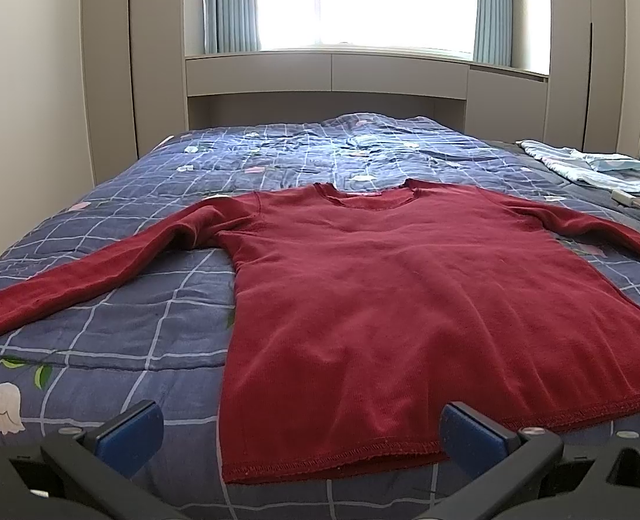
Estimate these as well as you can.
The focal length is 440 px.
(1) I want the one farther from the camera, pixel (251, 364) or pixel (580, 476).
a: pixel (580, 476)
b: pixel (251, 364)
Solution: b
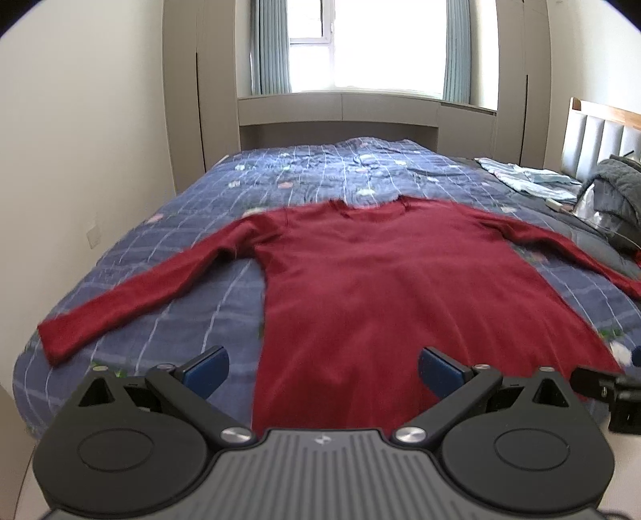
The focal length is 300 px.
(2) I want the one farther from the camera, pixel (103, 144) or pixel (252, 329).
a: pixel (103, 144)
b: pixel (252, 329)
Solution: a
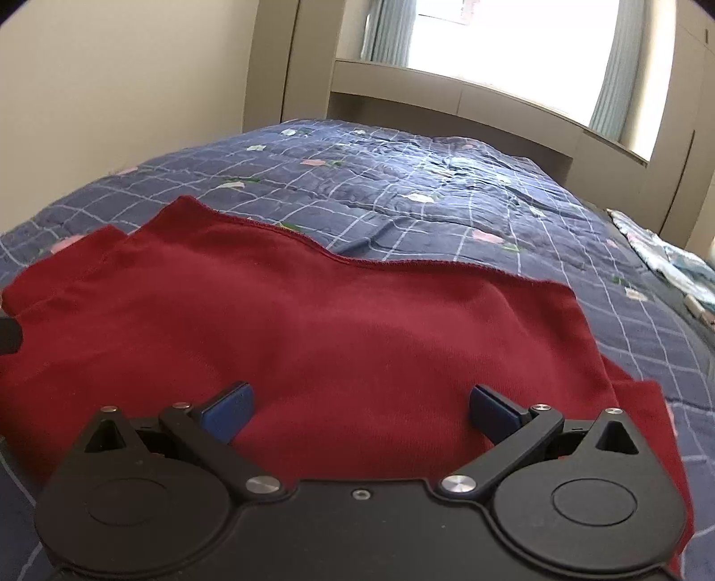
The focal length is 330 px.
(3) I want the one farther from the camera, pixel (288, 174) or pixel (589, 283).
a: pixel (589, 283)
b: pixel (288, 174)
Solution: b
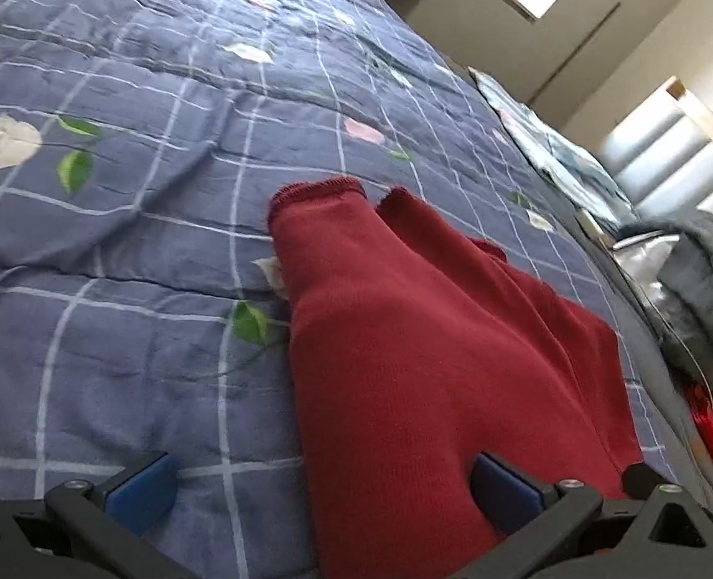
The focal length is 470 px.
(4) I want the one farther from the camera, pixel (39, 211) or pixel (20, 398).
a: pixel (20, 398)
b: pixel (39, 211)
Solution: b
